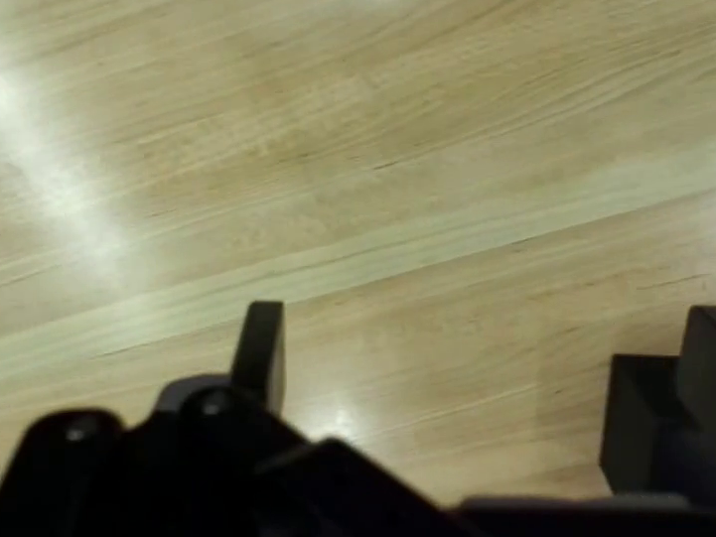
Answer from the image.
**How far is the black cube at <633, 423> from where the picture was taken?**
Around 34.6 centimetres.

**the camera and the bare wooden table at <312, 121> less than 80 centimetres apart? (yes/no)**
Yes.

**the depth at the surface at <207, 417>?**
Around 10.9 centimetres.

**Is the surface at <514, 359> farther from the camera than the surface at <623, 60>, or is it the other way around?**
The surface at <514, 359>.

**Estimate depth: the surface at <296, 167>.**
Around 36.7 centimetres.

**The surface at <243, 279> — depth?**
Around 38.9 centimetres.

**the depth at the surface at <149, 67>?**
Around 35.9 centimetres.

